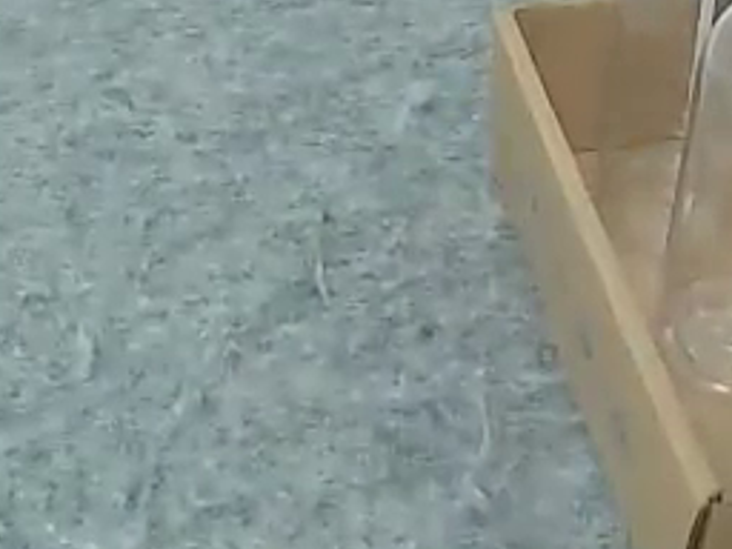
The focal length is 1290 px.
front-most of pixel (x=724, y=476), pixel (x=187, y=195) ... pixel (x=724, y=476)
lens-to-pixel (x=147, y=104) distance ... 43 centimeters
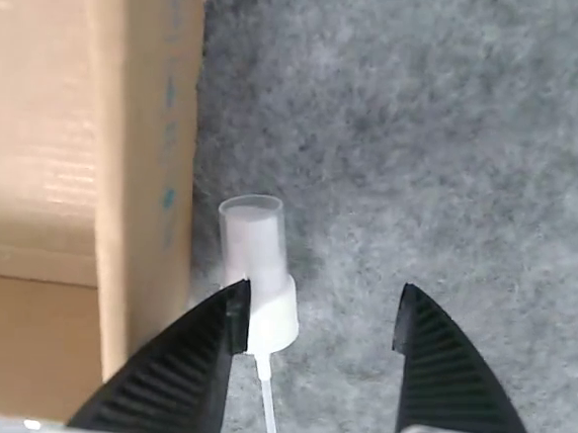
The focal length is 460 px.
front-most of pixel (x=548, y=288), pixel (x=224, y=421) ... pixel (x=548, y=288)
lens-to-pixel (x=79, y=45) distance ... 12 centimeters
